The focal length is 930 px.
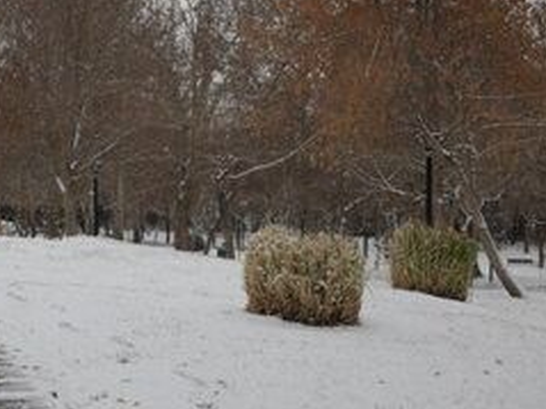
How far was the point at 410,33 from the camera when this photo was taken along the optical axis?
1836 centimetres

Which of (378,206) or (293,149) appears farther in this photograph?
(378,206)

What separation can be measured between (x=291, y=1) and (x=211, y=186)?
13.9 m

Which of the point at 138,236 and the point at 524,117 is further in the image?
the point at 138,236

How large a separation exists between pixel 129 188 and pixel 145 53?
13.5 meters

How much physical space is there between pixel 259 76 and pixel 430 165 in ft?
35.9

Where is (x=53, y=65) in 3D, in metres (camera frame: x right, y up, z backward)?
(-5.76, 3.65, -24.25)

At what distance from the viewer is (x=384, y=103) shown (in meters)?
18.2

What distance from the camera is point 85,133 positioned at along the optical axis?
25351 mm

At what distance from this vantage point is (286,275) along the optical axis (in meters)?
11.2

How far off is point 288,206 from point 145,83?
13002 mm

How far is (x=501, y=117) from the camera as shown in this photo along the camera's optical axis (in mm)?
19535

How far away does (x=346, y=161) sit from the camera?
24530mm

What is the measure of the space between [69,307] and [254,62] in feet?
52.7

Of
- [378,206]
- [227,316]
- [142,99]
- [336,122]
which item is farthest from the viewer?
[378,206]

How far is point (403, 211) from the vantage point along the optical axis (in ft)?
111

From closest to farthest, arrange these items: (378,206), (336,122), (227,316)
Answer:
(227,316)
(336,122)
(378,206)

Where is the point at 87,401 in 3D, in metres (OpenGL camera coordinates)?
(-1.46, -1.55, -7.17)

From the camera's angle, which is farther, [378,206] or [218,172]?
[378,206]

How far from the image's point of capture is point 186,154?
27151 millimetres

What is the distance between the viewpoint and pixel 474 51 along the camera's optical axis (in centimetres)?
1858

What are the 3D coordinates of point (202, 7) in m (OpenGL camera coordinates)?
(-2.06, 5.62, -26.99)

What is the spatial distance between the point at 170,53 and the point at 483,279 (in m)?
12.1
